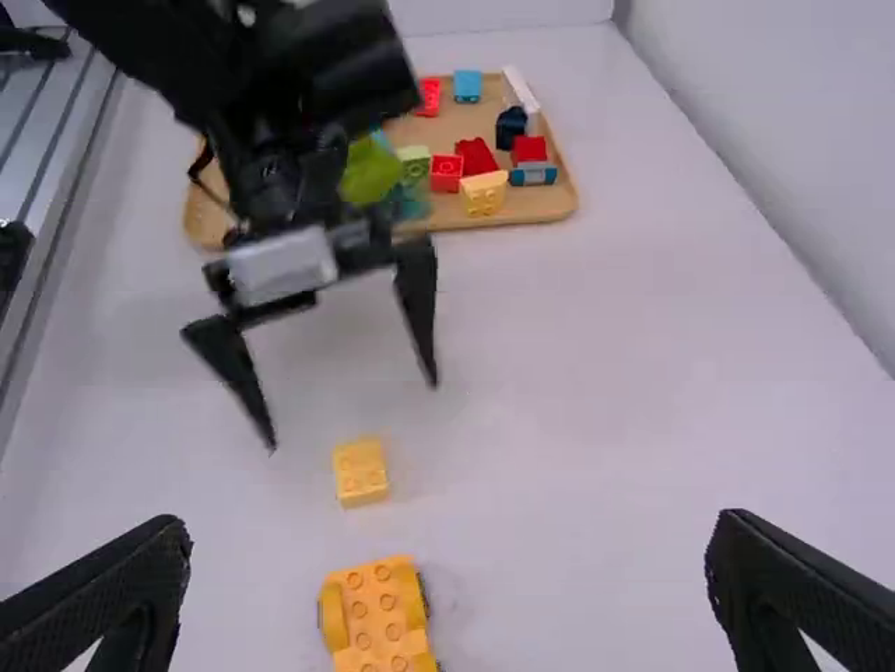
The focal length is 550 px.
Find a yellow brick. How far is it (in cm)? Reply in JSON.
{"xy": [358, 462], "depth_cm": 35.9}
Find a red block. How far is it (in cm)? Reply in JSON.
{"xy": [445, 167], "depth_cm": 54.3}
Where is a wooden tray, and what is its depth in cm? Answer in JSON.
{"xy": [462, 122], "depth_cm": 62.7}
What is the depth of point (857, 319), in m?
0.481
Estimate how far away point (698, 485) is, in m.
0.375
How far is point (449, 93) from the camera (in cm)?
66.3
